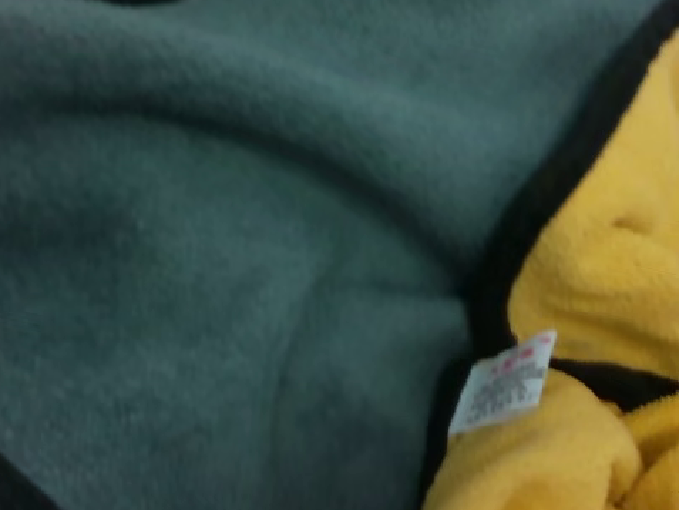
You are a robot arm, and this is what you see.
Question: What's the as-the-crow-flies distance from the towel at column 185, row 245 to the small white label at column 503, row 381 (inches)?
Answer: 3.5 in

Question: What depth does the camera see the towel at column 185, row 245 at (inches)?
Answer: Around 7.1 in.

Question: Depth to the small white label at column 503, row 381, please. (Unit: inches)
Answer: Around 8.5 in.

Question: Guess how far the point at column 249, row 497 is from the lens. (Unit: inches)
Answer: About 7.3 in from the camera.

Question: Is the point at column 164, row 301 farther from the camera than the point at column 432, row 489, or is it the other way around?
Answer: The point at column 432, row 489 sits farther back.

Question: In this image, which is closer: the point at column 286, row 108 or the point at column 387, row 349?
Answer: It looks like the point at column 286, row 108 is nearer.

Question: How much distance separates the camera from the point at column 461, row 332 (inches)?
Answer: Roughly 8.9 in.

